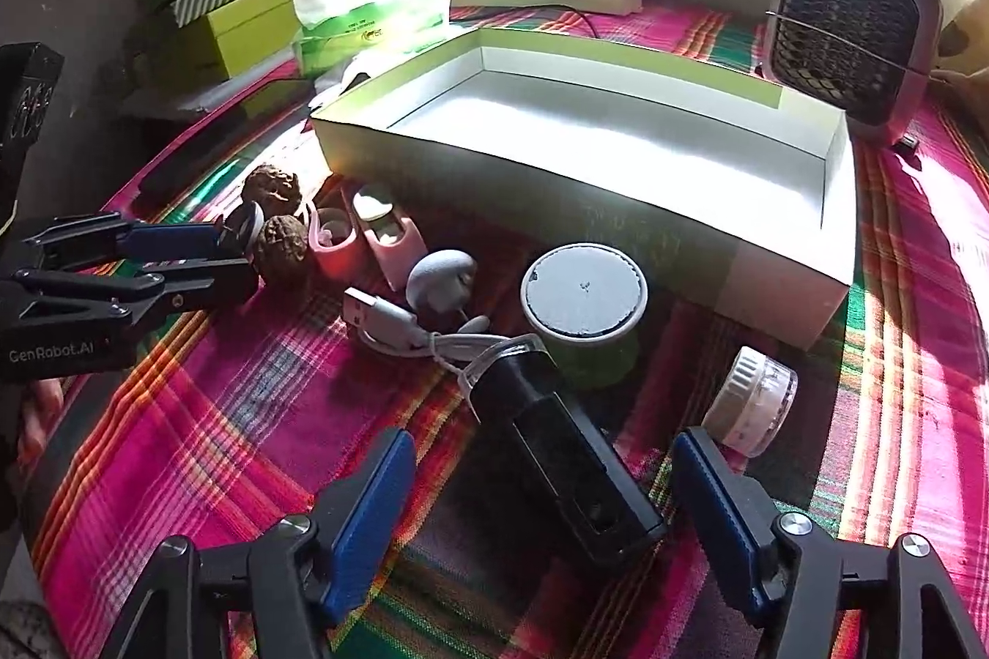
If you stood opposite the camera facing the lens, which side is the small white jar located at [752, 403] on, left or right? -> left
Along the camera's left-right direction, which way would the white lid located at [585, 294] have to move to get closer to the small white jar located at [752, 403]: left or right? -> right
